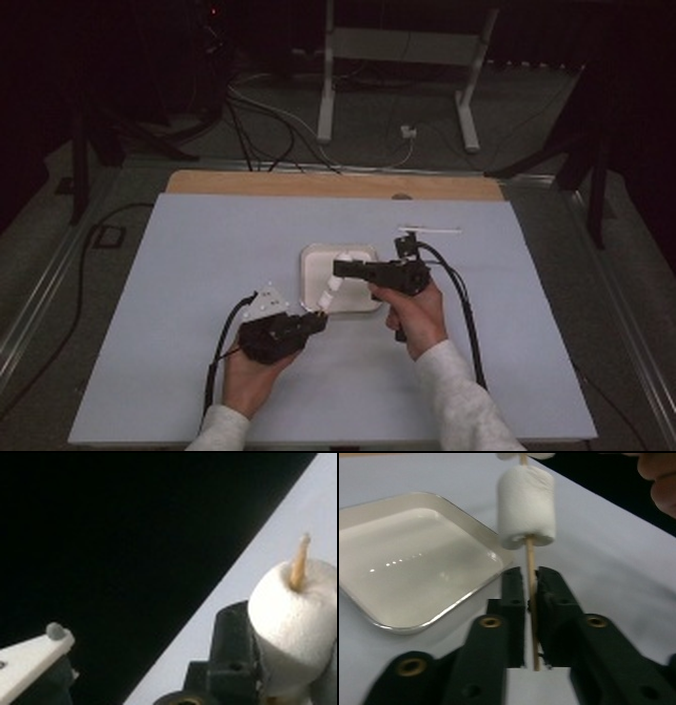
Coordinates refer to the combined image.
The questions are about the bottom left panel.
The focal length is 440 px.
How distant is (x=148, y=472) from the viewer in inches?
35.42

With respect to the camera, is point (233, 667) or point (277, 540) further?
point (277, 540)

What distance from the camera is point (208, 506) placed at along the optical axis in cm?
89.4

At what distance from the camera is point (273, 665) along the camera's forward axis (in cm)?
8.7

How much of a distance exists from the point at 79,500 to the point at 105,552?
0.114 metres

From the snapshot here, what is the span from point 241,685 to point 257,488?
83.4cm

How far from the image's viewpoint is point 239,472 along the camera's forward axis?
2.838 feet

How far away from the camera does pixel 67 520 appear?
947 millimetres

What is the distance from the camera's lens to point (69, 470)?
3.042ft

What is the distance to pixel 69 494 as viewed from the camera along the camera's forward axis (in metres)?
0.936

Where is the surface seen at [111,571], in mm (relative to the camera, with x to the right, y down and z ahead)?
(-113, -15, 959)

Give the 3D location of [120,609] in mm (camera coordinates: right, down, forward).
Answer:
(-100, 67, 980)

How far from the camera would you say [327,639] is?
8.4 cm

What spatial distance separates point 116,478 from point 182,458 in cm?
13.8

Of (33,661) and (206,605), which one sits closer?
(33,661)

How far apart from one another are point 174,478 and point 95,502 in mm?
166

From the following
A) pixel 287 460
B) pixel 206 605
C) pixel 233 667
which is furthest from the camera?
pixel 287 460
